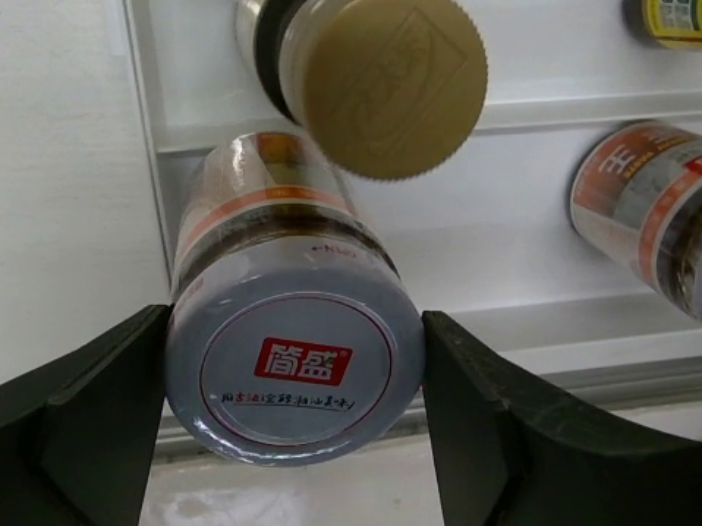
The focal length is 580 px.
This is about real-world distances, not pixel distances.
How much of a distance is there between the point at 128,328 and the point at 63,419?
41 millimetres

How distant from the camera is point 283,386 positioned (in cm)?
13.0

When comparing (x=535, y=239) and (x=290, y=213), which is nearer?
(x=290, y=213)

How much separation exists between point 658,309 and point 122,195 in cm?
26.3

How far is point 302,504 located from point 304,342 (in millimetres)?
234

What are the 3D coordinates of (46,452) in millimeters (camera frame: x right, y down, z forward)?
(-43, 27, 79)

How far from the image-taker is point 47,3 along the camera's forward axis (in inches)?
7.99

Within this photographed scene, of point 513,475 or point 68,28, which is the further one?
point 68,28

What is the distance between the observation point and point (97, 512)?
0.317ft

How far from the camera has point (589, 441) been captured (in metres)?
0.067

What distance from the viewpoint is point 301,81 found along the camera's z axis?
8.0cm

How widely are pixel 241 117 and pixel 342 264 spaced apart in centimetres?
12.7

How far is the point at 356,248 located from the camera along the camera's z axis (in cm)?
13.1

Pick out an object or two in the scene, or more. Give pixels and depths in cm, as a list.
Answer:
- jar (292, 340): 12.5 cm

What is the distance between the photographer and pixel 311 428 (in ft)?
0.454

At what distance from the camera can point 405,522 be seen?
345mm

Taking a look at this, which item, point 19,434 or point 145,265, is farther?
point 145,265

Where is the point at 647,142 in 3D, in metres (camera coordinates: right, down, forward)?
(0.120, -0.049, 0.239)
